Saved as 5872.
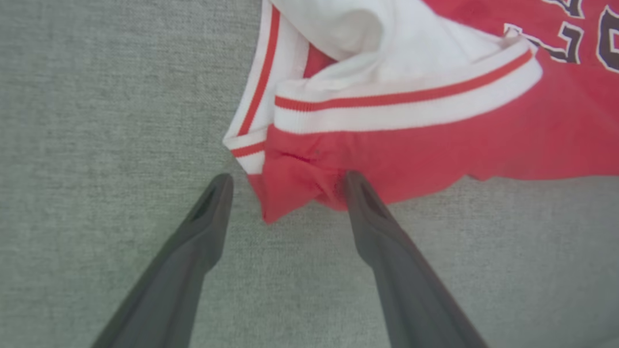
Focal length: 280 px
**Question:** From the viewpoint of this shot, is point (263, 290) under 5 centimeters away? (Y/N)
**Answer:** N

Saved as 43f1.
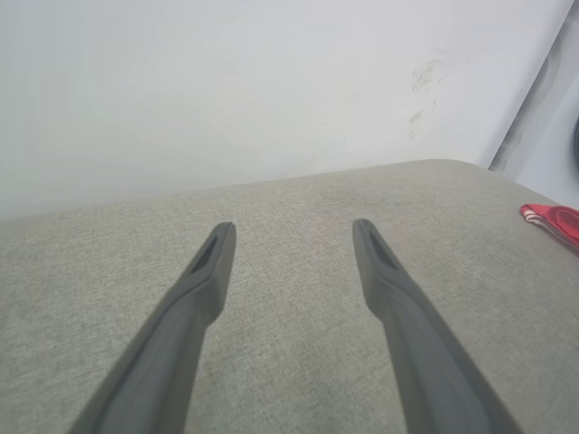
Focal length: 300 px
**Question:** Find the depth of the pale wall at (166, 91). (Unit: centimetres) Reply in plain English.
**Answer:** Close to 40.5 centimeters.

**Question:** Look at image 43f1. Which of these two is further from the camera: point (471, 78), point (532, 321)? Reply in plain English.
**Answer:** Point (471, 78) is further.

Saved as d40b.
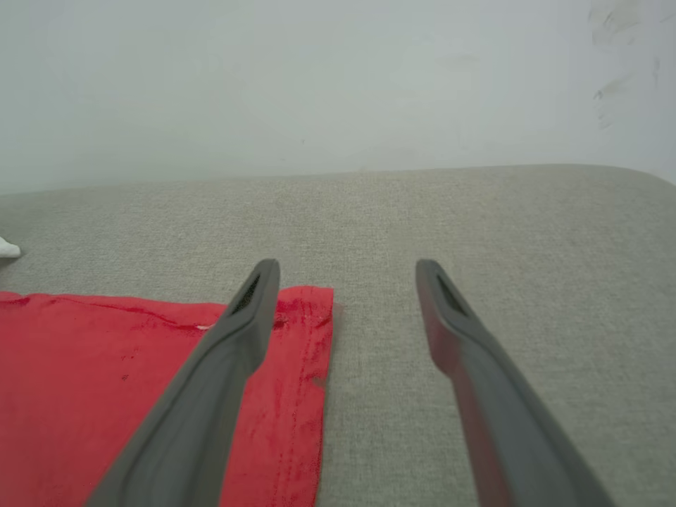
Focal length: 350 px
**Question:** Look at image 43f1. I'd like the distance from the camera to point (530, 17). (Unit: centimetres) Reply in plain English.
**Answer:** Depth: 65.6 centimeters.

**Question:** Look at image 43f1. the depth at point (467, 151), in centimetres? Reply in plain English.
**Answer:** About 84.7 centimeters from the camera.

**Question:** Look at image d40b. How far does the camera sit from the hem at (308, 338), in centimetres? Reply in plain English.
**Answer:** Somewhere near 19.7 centimeters.

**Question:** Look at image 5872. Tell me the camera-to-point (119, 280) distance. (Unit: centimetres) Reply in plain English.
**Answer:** It's roughly 11.3 centimeters from the lens.

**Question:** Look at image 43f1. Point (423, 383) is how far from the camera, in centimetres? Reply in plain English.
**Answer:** 5.6 centimeters.

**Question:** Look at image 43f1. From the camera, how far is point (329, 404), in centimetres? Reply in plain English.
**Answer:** Estimated at 14.8 centimeters.

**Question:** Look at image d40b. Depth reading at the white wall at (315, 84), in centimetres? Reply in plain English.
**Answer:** Close to 47.5 centimeters.

